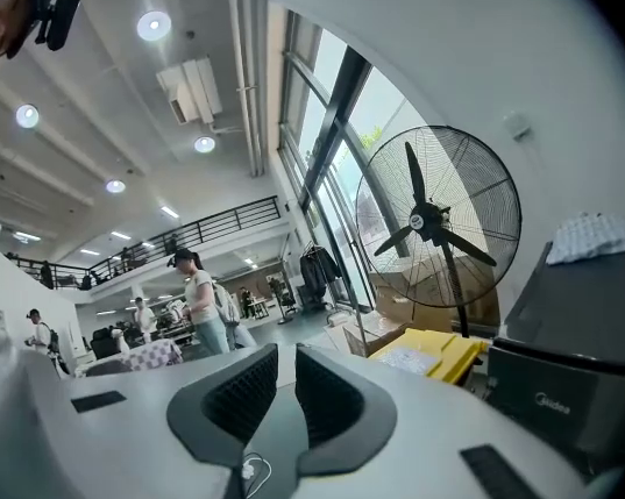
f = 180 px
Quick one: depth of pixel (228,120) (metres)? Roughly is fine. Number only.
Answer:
3.8
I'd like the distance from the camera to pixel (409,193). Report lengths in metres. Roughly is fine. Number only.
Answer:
0.8
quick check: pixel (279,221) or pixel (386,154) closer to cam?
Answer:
pixel (386,154)
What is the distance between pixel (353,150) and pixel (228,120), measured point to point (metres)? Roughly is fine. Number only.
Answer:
4.0
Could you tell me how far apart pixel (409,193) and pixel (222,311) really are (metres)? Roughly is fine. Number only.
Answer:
1.7
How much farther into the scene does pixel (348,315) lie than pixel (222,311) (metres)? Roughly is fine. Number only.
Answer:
1.4
